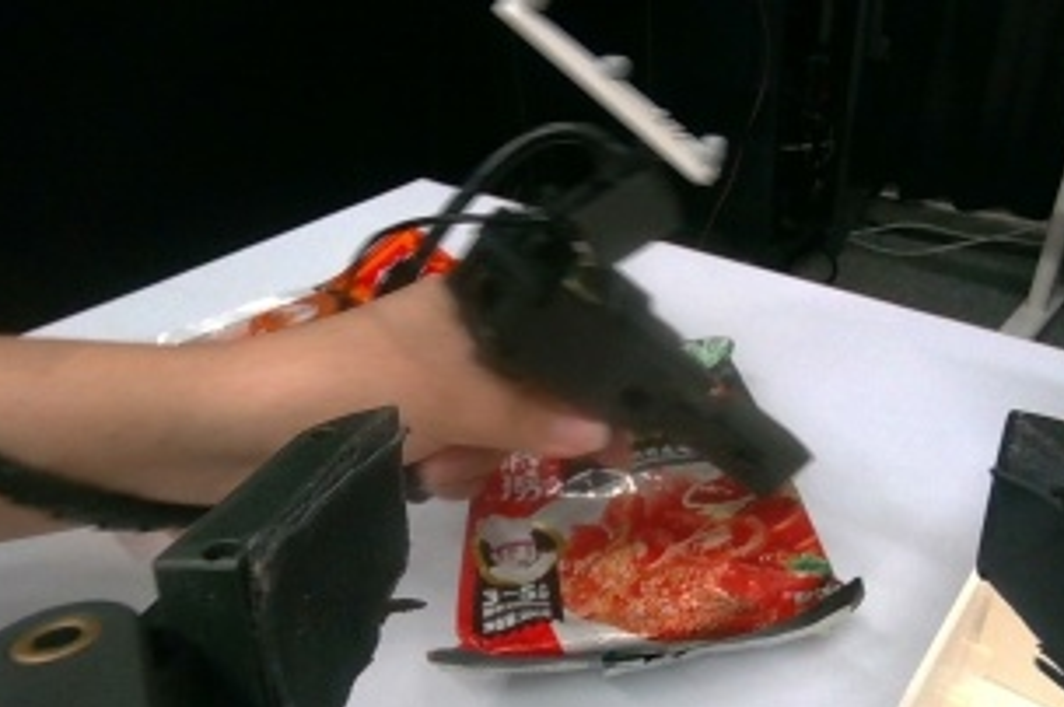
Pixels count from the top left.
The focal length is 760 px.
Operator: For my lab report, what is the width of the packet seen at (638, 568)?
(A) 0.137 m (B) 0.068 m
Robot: A
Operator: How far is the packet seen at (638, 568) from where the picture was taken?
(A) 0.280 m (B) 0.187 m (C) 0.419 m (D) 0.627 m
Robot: A
